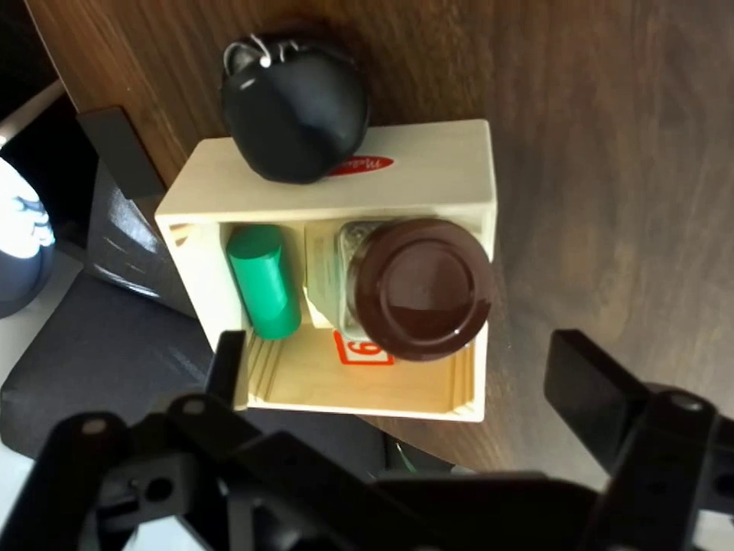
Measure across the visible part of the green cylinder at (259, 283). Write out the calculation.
Real size ≈ 2.8 cm
Opposite edges: (239, 289), (290, 275)
Size in pixels = √((290 - 239)² + (289 - 275)²) = 53 px
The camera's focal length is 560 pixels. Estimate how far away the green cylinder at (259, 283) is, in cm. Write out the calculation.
Depth = focal length × real size / size in pixels = 560 × 2.8 / 53 = 29.6 cm
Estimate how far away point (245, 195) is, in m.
0.221
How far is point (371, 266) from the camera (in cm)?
16.7
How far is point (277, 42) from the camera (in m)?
0.186
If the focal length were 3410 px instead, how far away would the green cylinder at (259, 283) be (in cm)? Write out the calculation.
Depth = focal length × real size / size in pixels = 3410 × 2.8 / 53 = 180.2 cm
